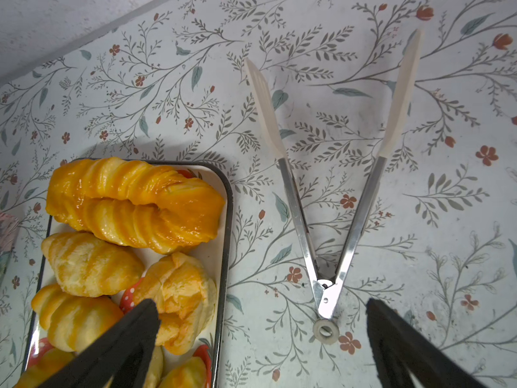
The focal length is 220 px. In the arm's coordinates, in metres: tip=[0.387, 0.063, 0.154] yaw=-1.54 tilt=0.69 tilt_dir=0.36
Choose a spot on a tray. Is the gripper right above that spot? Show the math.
Tray: pixel (210, 252)
Going straight down, the gripper lands at: (298, 266)
Error right in the picture ≈ -0.100 m
Error up in the picture ≈ 0.012 m
Picture right, in the arm's axes = (cos(yaw), sin(yaw)) = (cos(-1.54), sin(-1.54)) = (0.031, -1.000)
Picture up, in the arm's axes = (-sin(yaw), cos(yaw)) = (1.000, 0.031)
Move = error right * picture right + error up * picture up = -0.100 * (0.031, -1.000) + 0.012 * (1.000, 0.031) = (0.009, 0.100) m
Target = tip + move = (0.387, 0.063) + (0.009, 0.100) = (0.396, 0.163) m
Length of the move = sqrt(0.009^2 + 0.100^2) = 0.100 m
Lined up (within 0.02 m)? 0.100 >= 0.02, so no
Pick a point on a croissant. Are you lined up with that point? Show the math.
Croissant: pixel (96, 268)
Going straight down, the gripper lands at: (298, 266)
Error right in the picture ≈ -0.219 m
Error up in the picture ≈ -0.005 m
Picture right, in the arm's axes = (cos(yaw), sin(yaw)) = (cos(-1.54), sin(-1.54)) = (0.031, -1.000)
Picture up, in the arm's axes = (-sin(yaw), cos(yaw)) = (1.000, 0.031)
Move = error right * picture right + error up * picture up = -0.219 * (0.031, -1.000) + (-0.005) * (1.000, 0.031) = (-0.012, 0.219) m
Target = tip + move = (0.387, 0.063) + (-0.012, 0.219) = (0.375, 0.282) m
Length of the move = sqrt((-0.012)^2 + 0.219^2) = 0.219 m
Lined up (within 0.02 m)? 0.219 >= 0.02, so no
